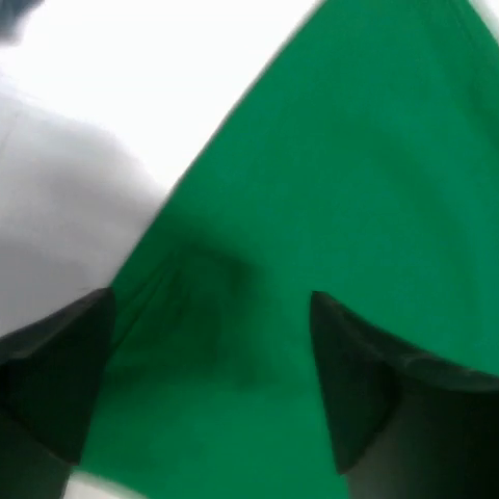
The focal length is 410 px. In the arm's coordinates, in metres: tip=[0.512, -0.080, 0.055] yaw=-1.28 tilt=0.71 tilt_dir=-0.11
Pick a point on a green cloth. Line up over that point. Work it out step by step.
Green cloth: pixel (367, 187)
Spot straight below the gripper: (186, 271)
Gap right in the picture: about 0.090 m
Gap up in the picture: about 0.035 m
Picture right, in the arm's axes = (cos(yaw), sin(yaw)) = (cos(-1.28), sin(-1.28)) = (0.287, -0.958)
Picture up, in the arm's axes = (-sin(yaw), cos(yaw)) = (0.958, 0.287)
Move = gap right * picture right + gap up * picture up = 0.090 * (0.287, -0.958) + 0.035 * (0.958, 0.287) = (0.059, -0.076) m
New position = tip + move = (0.512, -0.080) + (0.059, -0.076) = (0.571, -0.156) m
Distance to move = sqrt(0.059^2 + (-0.076)^2) = 0.096 m
Lined up already (within 0.02 m)? 0.096 >= 0.02, so no
